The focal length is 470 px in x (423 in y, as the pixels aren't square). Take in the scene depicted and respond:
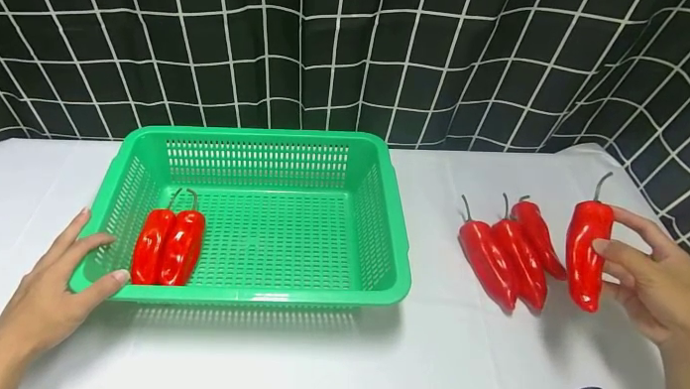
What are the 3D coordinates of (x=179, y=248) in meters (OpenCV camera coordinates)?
(-0.201, 0.072, 0.567)

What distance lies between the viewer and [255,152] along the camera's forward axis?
635 mm

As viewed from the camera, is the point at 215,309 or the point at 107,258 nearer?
the point at 107,258

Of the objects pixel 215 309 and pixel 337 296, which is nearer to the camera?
pixel 337 296

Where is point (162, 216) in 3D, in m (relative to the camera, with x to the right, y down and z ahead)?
(-0.234, 0.032, 0.592)

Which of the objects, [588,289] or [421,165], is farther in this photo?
[421,165]

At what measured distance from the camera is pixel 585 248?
49.4 centimetres

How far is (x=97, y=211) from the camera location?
1.677 ft

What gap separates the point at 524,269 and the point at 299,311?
0.912 ft

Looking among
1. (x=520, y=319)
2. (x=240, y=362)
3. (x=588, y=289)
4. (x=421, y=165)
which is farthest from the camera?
(x=421, y=165)

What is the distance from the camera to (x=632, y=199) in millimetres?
737

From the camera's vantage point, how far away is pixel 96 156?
0.706m

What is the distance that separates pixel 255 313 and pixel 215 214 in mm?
162

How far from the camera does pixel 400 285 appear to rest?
1.633ft

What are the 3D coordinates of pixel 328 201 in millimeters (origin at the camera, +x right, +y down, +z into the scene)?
(-24, 11, 678)

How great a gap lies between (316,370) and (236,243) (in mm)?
192

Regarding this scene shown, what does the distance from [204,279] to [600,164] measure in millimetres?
639

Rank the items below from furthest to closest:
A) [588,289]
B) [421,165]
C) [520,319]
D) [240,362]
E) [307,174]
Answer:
1. [421,165]
2. [307,174]
3. [520,319]
4. [240,362]
5. [588,289]

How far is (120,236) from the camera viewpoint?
0.530 m

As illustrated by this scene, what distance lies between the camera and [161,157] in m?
0.631

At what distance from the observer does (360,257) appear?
0.615m

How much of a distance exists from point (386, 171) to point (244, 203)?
20.5 centimetres

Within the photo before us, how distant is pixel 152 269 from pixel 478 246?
40.1 centimetres
